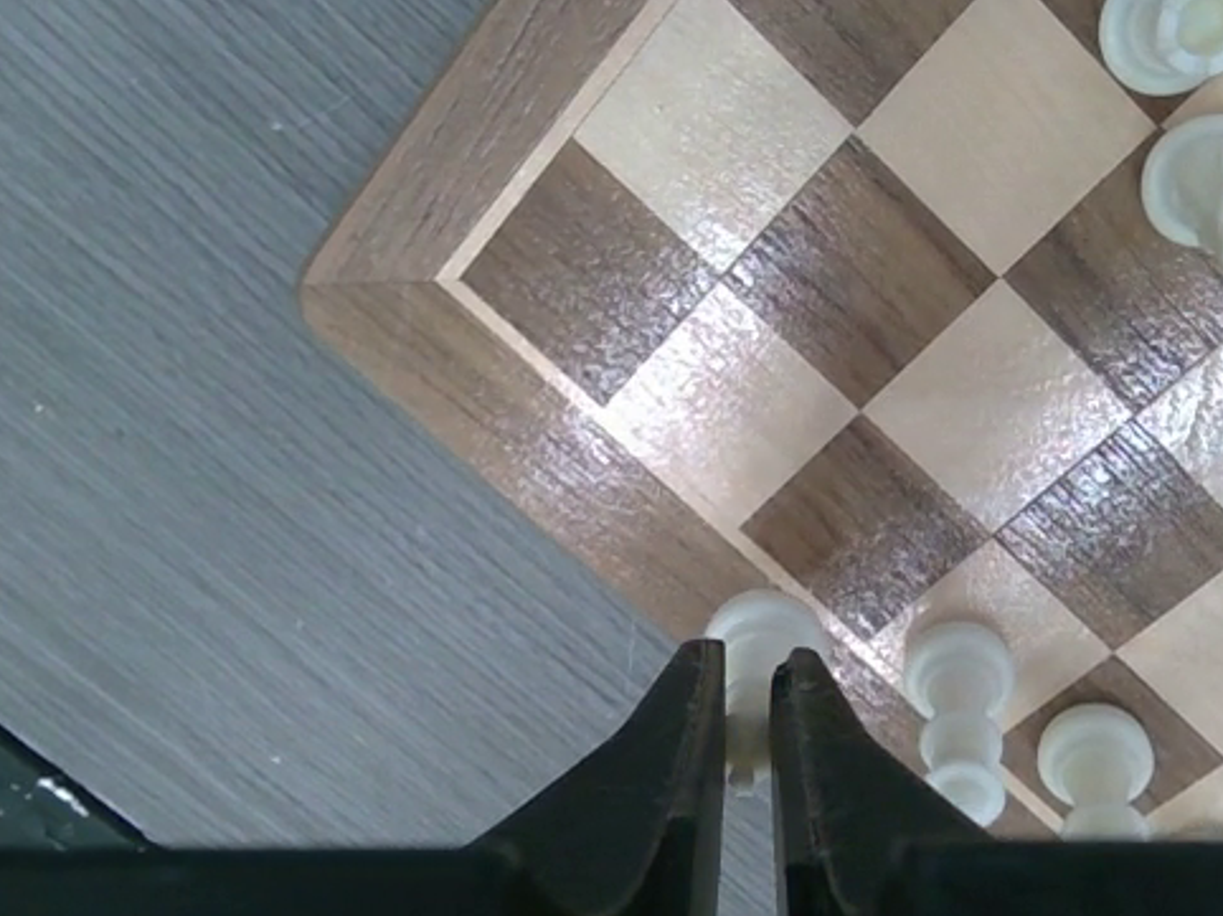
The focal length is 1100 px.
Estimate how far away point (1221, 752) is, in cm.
19.4
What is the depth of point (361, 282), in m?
0.18
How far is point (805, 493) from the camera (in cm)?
18.4
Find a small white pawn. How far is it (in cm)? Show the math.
Pixel: (1097, 747)
Edges: (1039, 772), (1153, 772)
Size in the image = 1153 - 1039 = 114 px
Physical size: about 1.9 cm
Depth = focal length * physical size / size in the image = 1100 * 1.9 / 114 = 18.3 cm
